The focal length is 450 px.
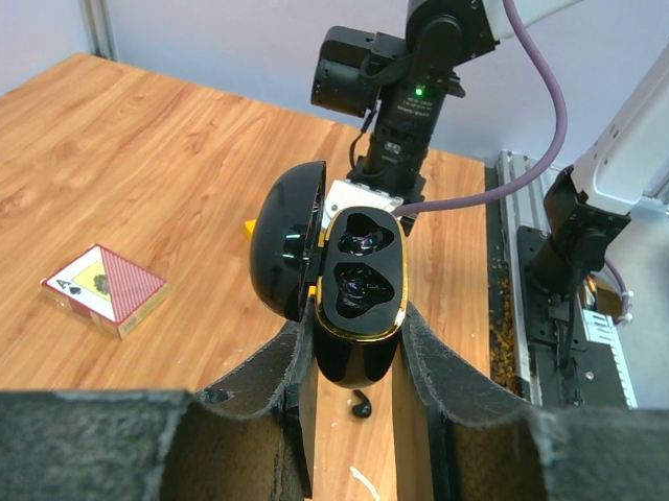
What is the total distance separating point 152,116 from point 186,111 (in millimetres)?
51

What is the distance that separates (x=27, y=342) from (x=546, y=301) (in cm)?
54.3

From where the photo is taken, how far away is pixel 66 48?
29.82 inches

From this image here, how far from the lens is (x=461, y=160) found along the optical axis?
743 mm

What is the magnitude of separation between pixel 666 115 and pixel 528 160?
41.1 cm

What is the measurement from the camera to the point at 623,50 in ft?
2.091

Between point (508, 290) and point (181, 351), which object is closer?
point (181, 351)

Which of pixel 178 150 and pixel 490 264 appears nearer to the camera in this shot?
pixel 490 264

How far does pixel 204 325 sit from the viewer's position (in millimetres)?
451

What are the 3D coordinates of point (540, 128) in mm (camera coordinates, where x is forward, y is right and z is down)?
(747, 352, -208)

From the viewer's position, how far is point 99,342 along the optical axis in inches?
16.62

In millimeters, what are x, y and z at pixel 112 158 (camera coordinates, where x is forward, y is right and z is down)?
(604, -287, -120)

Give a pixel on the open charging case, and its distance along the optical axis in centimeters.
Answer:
(360, 273), 11.6 centimeters

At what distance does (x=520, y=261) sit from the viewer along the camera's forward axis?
57.8 centimetres

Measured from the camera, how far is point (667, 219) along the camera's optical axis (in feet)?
2.354

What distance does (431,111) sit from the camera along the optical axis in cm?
40.2

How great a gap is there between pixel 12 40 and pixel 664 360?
0.952 meters

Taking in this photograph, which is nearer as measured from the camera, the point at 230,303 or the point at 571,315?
the point at 230,303
